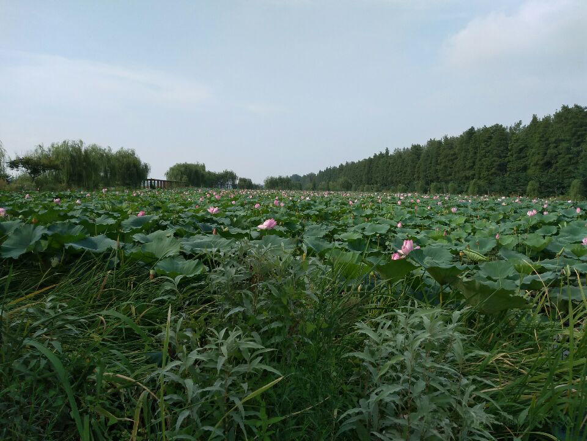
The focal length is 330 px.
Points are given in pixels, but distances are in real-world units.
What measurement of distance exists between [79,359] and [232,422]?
27.1 inches

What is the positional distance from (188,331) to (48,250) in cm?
189

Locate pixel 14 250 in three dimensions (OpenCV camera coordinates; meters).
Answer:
(-2.00, 0.21, 2.36)

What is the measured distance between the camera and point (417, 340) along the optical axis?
1133 mm

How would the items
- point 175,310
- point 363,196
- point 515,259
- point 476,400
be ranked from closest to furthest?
point 476,400
point 175,310
point 515,259
point 363,196

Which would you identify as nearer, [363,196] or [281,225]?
[281,225]

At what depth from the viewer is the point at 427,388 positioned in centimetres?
119

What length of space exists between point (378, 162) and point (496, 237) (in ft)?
227

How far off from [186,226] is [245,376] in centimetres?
270

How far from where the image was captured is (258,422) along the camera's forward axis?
1.01 metres

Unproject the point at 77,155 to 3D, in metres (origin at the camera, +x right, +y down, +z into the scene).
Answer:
(-15.80, -4.76, 24.12)

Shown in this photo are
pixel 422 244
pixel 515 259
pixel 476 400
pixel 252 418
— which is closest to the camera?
pixel 252 418

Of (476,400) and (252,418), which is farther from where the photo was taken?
(476,400)

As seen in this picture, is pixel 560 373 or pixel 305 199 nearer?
pixel 560 373

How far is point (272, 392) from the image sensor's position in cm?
115

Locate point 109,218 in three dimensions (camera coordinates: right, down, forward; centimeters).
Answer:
(-199, -2, 357)

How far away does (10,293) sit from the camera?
7.00ft

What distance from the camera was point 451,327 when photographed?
4.03 ft

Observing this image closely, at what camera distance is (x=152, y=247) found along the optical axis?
245cm

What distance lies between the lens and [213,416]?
44.1 inches

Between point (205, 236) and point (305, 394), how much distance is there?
6.26 feet

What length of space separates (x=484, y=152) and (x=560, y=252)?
47.0 metres

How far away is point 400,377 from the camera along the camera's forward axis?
133 cm
